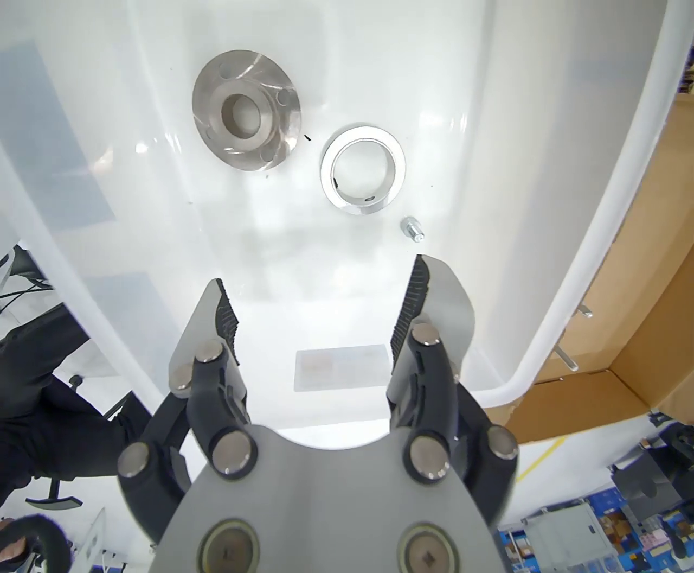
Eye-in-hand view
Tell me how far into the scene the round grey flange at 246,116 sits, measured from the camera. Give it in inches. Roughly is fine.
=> 5
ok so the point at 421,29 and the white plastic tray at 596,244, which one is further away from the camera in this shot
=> point at 421,29
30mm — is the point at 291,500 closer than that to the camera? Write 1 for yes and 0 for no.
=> 0
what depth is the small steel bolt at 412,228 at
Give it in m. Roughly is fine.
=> 0.18
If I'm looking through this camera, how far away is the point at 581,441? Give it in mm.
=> 2327
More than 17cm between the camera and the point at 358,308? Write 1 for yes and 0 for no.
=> 1
